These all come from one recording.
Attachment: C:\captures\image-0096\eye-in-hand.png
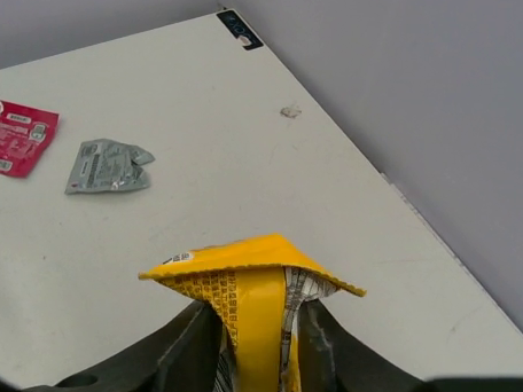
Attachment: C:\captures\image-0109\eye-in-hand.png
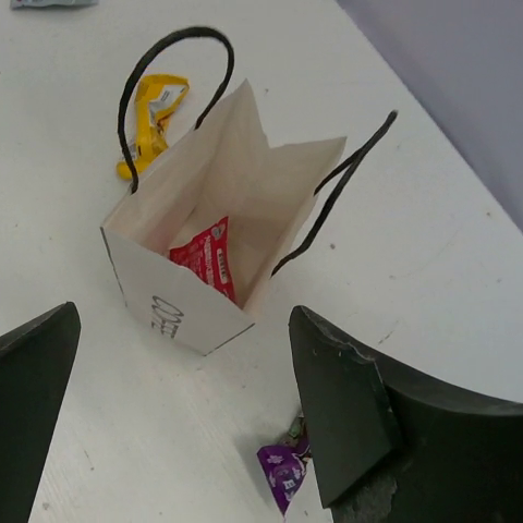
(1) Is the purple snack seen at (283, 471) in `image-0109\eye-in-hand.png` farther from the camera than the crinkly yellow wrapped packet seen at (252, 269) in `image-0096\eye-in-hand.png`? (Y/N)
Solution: Y.
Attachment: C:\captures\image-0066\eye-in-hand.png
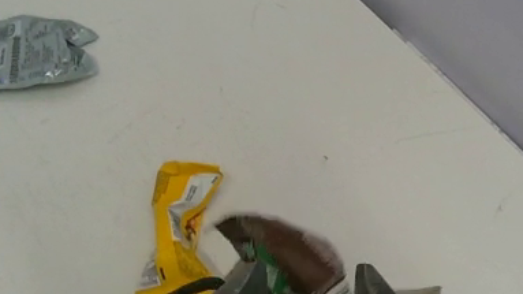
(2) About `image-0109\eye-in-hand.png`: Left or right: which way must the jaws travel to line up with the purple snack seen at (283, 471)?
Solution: Right.
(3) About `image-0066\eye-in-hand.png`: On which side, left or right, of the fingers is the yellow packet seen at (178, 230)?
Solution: Left.
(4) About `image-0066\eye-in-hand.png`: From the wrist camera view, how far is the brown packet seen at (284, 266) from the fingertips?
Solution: 8 cm.
